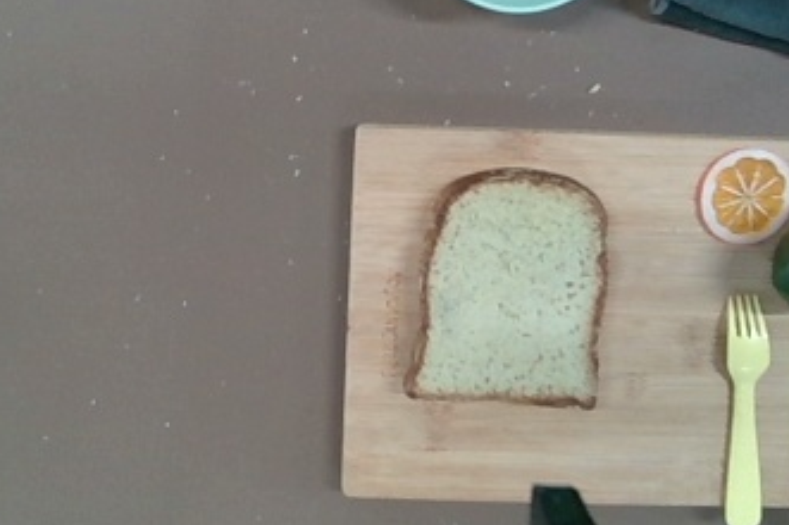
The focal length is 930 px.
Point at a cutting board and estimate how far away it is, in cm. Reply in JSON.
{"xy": [647, 447], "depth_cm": 57.7}
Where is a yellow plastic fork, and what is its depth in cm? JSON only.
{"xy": [747, 351], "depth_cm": 55.2}
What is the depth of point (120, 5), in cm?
53.8
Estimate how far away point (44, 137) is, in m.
0.553
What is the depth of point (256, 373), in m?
0.583
